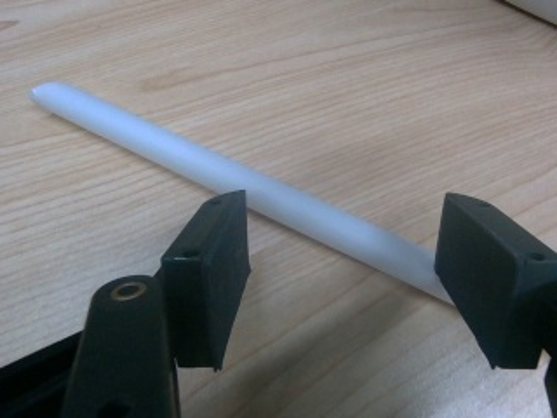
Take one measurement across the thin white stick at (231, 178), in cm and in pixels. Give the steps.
Physical size ≈ 14.5 cm
Edge pixels: (39, 87), (435, 274)
Size in pixels = sqrt((435 - 39)^2 + (274 - 87)^2) = 438 px
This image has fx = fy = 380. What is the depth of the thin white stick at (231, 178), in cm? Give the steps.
Distance from the camera = focal length * physical size / size in pixels = 380 * 14.5 / 438 = 12.6 cm
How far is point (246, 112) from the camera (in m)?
0.141
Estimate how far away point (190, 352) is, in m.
0.071
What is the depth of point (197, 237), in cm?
7.4
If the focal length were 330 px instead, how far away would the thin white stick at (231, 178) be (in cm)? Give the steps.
Distance from the camera = focal length * physical size / size in pixels = 330 * 14.5 / 438 = 10.9 cm
